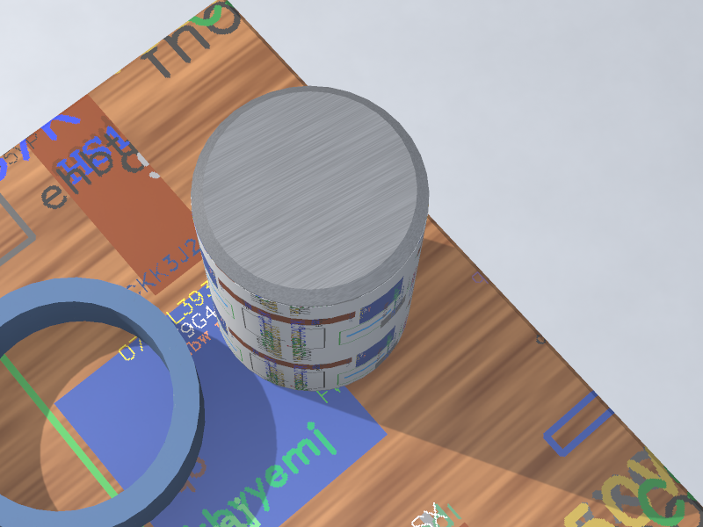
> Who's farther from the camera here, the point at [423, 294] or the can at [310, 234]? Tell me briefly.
The point at [423, 294] is farther.
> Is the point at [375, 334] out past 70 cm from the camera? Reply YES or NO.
NO
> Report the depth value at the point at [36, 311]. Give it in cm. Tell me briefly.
I'd say 51.2 cm.
